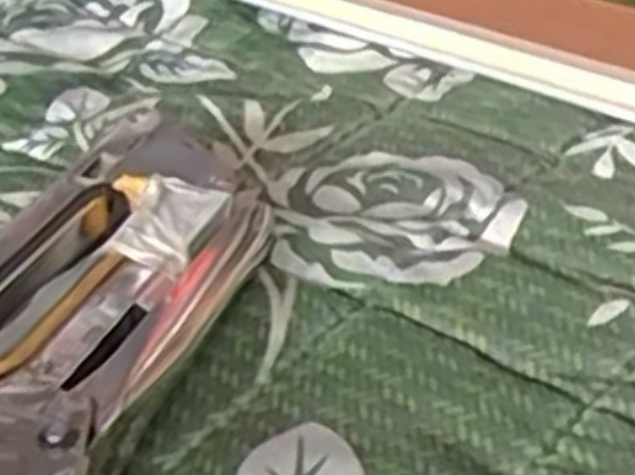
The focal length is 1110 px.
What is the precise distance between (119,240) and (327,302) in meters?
0.06

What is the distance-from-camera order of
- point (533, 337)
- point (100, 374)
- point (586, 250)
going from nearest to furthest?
point (100, 374) → point (533, 337) → point (586, 250)

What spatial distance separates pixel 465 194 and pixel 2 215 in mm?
150

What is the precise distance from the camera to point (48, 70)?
0.45 metres

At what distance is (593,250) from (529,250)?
0.063 ft

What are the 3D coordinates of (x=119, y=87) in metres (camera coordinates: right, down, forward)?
(-0.079, -0.060, 0.446)

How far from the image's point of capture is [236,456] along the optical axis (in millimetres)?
271

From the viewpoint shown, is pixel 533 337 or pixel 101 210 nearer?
pixel 533 337

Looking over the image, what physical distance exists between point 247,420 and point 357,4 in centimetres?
22.0

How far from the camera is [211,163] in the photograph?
1.288 feet

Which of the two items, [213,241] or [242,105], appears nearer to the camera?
[213,241]

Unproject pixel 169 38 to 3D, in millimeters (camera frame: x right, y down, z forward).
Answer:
(-65, -88, 486)

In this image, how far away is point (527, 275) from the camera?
0.32m

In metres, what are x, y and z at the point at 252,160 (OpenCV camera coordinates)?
(-0.023, -0.028, 0.397)

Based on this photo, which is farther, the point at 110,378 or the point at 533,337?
the point at 533,337

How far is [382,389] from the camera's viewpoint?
0.944 feet

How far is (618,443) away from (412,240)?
99mm

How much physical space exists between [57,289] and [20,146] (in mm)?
128

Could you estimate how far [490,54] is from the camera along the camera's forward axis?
424 mm

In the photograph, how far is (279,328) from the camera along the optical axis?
1.018ft

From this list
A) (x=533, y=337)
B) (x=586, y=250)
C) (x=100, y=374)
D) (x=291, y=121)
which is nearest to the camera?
(x=100, y=374)

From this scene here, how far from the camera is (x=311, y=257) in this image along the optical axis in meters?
0.34

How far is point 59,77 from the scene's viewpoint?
44.9 cm
